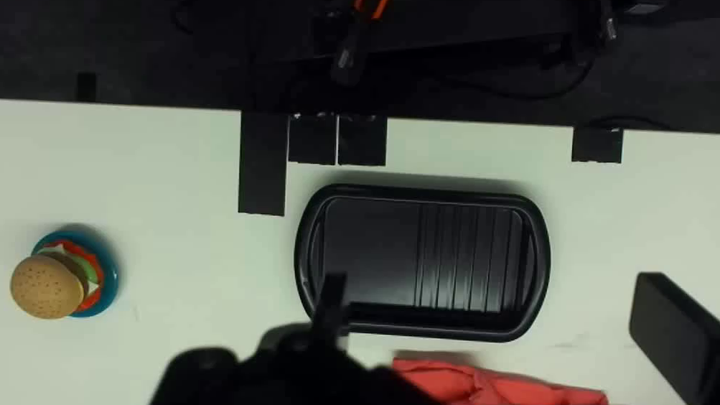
The distance between the lens and the point at <548, 225> is 0.54m.
The range from the camera to the point at <50, 276> is 0.53m.
The 3D distance between the point at <130, 390> and the point at <50, 276> comes to 0.17m.
Looking through the camera, the point at <440, 249> is about 0.55m away.
The distance from the camera to the point at <210, 240> is 0.58m.
